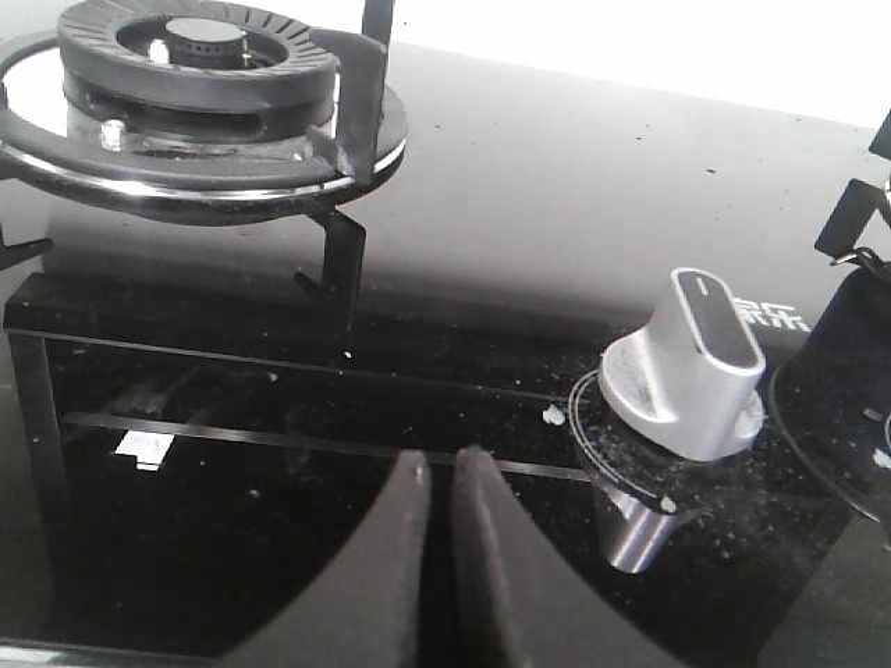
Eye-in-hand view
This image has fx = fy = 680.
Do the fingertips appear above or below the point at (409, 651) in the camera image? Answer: above
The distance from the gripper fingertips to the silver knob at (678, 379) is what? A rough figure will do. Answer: about 0.08 m
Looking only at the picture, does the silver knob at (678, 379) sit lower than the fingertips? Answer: no
